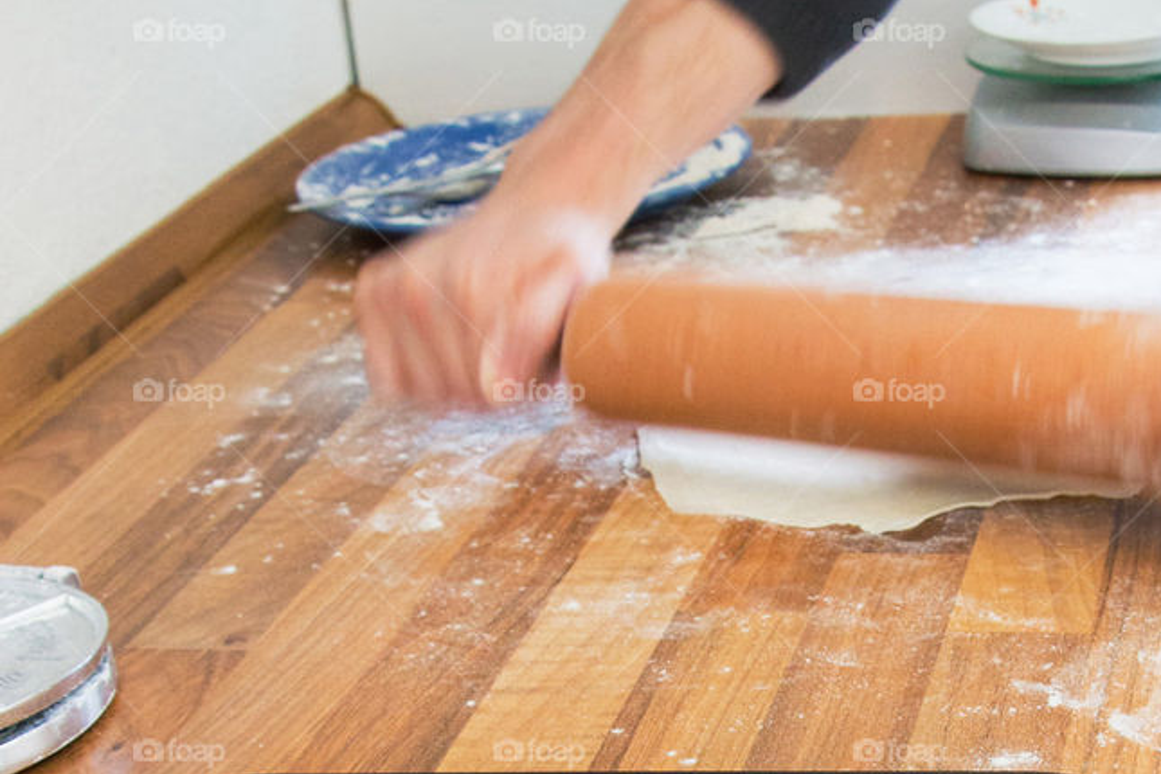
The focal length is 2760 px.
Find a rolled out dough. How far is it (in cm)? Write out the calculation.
Pixel: (828, 481)
Endpoints: (643, 463), (1133, 490)
Size in the image = √((1133 - 643)² + (490 - 463)²) = 491 px
Physical size ≈ 19.6 cm
Depth = focal length · physical size / size in the image = 2760 · 19.6 / 491 = 110.2 cm
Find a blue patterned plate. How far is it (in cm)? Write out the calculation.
Pixel: (467, 170)
Endpoints: (296, 184), (747, 157)
Size in the image = √((747 - 296)² + (184 - 157)²) = 452 px
Physical size ≈ 22.5 cm
Depth = focal length · physical size / size in the image = 2760 · 22.5 / 452 = 137.4 cm
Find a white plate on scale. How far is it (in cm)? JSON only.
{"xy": [1109, 20], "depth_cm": 137.9}
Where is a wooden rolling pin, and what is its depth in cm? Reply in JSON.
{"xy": [891, 373], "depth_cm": 98.6}
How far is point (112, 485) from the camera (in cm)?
115.4
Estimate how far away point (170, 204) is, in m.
1.34
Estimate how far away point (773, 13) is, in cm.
109.4
